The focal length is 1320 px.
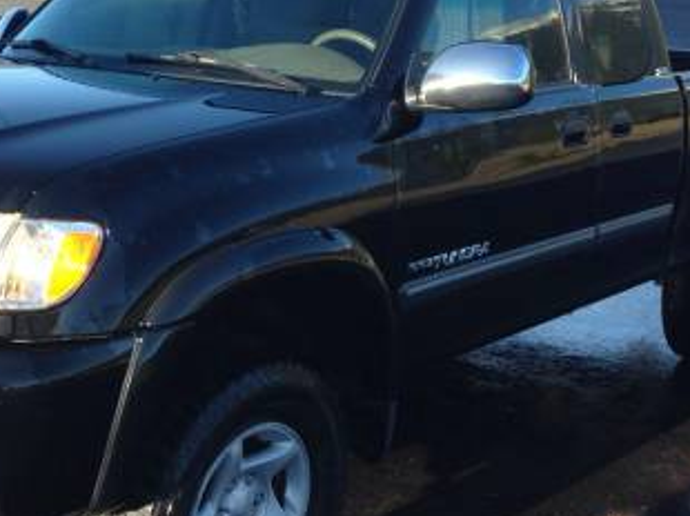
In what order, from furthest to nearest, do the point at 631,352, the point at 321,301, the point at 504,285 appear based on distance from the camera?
the point at 631,352 → the point at 504,285 → the point at 321,301

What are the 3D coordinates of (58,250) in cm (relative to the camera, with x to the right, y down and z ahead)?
(-63, -2, 287)

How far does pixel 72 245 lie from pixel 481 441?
2496mm

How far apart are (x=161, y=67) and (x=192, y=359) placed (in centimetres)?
120

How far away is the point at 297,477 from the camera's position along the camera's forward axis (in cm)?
357

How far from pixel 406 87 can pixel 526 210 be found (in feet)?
2.41

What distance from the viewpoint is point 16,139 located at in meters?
3.14

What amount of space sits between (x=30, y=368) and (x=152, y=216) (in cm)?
45

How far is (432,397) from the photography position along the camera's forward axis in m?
5.42

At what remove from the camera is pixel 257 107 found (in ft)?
11.7

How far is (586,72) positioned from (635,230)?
669 millimetres

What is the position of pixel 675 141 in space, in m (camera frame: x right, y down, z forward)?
(1.28, -0.45, 5.20)

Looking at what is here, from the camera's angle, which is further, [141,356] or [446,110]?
[446,110]

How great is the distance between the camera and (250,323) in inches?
133

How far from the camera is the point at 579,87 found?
4655mm

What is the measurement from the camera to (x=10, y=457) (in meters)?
2.77

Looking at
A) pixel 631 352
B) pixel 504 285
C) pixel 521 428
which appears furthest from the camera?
pixel 631 352

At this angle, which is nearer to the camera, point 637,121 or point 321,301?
point 321,301

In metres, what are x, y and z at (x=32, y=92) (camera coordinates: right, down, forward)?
(-0.89, -0.47, 3.67)

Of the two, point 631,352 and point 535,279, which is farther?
point 631,352

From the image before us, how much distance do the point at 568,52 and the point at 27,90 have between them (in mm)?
1968

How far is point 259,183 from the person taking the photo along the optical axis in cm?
326

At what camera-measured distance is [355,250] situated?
11.5 feet
